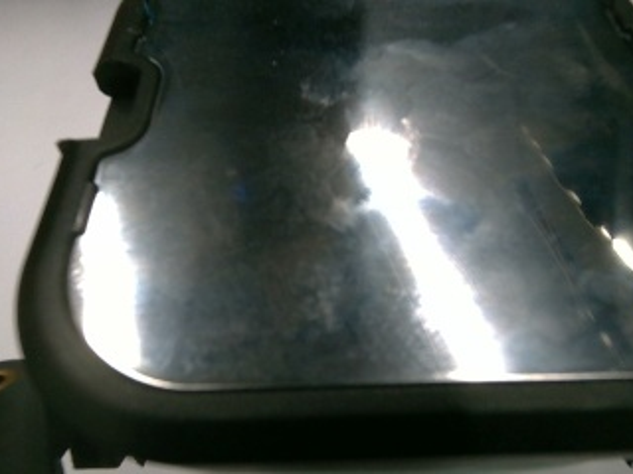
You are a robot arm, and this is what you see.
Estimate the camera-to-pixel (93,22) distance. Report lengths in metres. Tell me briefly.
Pixel (93,22) sits about 0.224 meters away.

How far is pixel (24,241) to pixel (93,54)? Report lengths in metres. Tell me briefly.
About 0.108 meters apart.

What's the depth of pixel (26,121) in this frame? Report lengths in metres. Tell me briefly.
0.186 meters from the camera.

